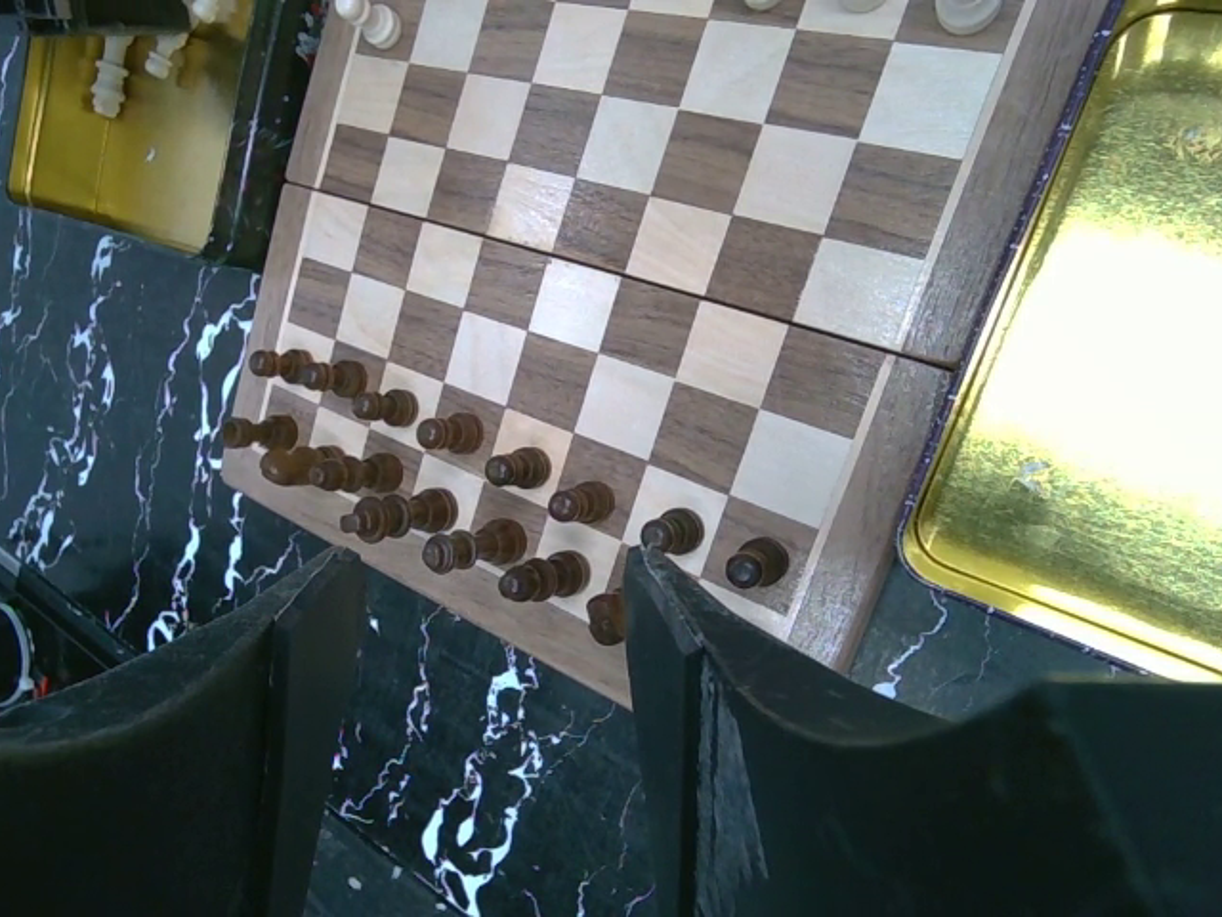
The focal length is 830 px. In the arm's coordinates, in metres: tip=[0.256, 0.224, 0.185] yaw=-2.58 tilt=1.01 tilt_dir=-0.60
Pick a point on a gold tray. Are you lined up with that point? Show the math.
Gold tray: pixel (1127, 511)
Spot straight below the gripper: (733, 526)
Error right in the picture ≈ 0.109 m
Error up in the picture ≈ 0.006 m
Picture right, in the arm's axes = (cos(yaw), sin(yaw)) = (cos(-2.58), sin(-2.58)) = (-0.846, -0.533)
Picture up, in the arm's axes = (-sin(yaw), cos(yaw)) = (0.533, -0.846)
Move = error right × picture right + error up × picture up = 0.109 × (-0.846, -0.533) + 0.006 × (0.533, -0.846) = (-0.089, -0.063) m
New position = tip + move = (0.256, 0.224) + (-0.089, -0.063) = (0.167, 0.161) m
Distance to move = √((-0.089)² + (-0.063)²) = 0.109 m
Lined up (within 0.02 m)? 0.109 ≥ 0.02, so no
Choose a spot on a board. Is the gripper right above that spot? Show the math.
Board: pixel (739, 419)
Spot straight below the gripper: (733, 526)
Error right in the picture ≈ 0.003 m
Error up in the picture ≈ 0.035 m
Picture right, in the arm's axes = (cos(yaw), sin(yaw)) = (cos(-2.58), sin(-2.58)) = (-0.846, -0.533)
Picture up, in the arm's axes = (-sin(yaw), cos(yaw)) = (0.533, -0.846)
Move = error right × picture right + error up × picture up = 0.003 × (-0.846, -0.533) + 0.035 × (0.533, -0.846) = (0.016, -0.031) m
New position = tip + move = (0.256, 0.224) + (0.016, -0.031) = (0.272, 0.193) m
Distance to move = √(0.016² + (-0.031)²) = 0.035 m
Lined up (within 0.02 m)? 0.035 ≥ 0.02, so no
